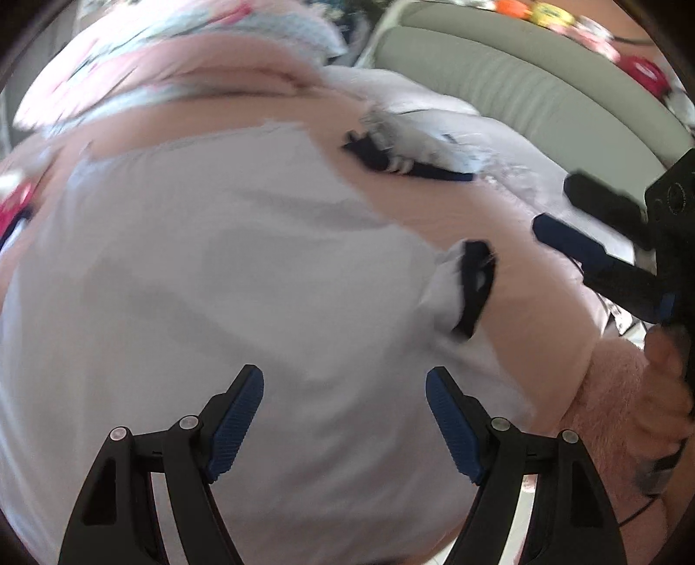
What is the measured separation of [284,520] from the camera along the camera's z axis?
9.1 centimetres

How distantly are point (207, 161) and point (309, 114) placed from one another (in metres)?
0.284

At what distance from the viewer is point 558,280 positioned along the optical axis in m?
0.279

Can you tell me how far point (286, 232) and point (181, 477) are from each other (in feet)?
0.602

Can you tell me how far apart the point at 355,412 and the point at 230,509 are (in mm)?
84

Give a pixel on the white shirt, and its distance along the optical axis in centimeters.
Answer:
(209, 278), 16.3 centimeters

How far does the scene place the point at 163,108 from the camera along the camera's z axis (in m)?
0.388

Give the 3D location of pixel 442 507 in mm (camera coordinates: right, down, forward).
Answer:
(53, 114, 104)

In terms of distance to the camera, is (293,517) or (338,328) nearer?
(293,517)

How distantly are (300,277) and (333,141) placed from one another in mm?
281

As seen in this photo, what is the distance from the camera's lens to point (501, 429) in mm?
67

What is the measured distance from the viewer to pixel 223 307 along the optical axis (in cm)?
15.3

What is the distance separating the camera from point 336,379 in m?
0.143

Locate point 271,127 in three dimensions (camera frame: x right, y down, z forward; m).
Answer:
(-0.113, -0.261, 0.344)

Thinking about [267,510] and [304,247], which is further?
[304,247]

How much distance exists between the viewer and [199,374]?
125 mm

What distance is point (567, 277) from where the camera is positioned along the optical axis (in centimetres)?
29.2

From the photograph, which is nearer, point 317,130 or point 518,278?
point 518,278

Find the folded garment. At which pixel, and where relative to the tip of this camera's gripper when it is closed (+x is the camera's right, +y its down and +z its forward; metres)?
(408, 152), offset (0.086, -0.227, 0.183)
